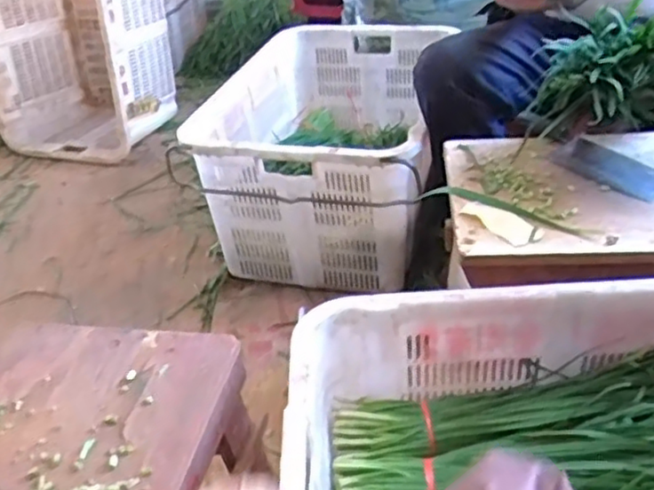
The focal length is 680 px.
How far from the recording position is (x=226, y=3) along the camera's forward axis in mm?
2632

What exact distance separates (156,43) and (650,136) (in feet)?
4.618

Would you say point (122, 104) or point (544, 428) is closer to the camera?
point (544, 428)

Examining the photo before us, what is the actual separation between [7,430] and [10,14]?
63.43 inches

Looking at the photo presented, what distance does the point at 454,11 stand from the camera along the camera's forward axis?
183.8 cm

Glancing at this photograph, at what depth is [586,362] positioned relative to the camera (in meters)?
0.891

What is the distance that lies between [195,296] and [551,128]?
795mm

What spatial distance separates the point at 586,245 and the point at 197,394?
52.1cm

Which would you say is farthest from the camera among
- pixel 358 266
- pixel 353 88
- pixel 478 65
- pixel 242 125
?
pixel 353 88

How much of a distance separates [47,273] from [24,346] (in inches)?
29.71

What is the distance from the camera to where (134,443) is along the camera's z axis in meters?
0.706

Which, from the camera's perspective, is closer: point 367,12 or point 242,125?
point 242,125

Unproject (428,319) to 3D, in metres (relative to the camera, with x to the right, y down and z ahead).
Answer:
(0.127, 0.093, 0.857)

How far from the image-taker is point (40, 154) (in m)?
2.042

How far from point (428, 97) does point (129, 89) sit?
3.440 feet

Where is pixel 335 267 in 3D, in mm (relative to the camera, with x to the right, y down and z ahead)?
(17, 45, 1373)

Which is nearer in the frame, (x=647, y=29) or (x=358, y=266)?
(x=647, y=29)

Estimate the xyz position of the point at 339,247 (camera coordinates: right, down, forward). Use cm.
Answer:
(2.5, 0.4, 133.1)

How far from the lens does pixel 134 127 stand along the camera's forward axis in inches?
77.20

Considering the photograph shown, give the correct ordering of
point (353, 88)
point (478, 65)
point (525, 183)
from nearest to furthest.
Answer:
1. point (525, 183)
2. point (478, 65)
3. point (353, 88)

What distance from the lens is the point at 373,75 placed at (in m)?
1.733

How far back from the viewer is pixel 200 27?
8.361ft

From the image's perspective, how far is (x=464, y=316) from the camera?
0.855 m
